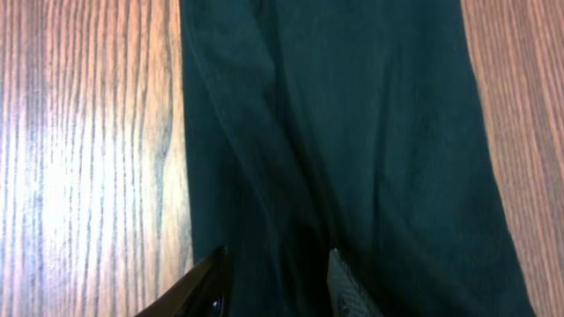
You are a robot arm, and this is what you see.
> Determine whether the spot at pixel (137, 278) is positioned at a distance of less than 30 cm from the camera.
yes
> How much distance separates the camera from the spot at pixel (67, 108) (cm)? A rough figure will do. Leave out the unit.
15
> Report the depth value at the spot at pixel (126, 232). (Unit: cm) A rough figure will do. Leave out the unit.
15
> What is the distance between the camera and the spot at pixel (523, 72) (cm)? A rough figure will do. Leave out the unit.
17
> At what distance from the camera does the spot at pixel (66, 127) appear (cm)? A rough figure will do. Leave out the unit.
15
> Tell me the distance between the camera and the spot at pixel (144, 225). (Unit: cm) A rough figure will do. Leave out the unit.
15
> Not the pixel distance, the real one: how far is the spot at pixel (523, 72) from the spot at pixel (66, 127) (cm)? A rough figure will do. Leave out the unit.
26
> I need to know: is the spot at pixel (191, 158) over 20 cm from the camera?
no
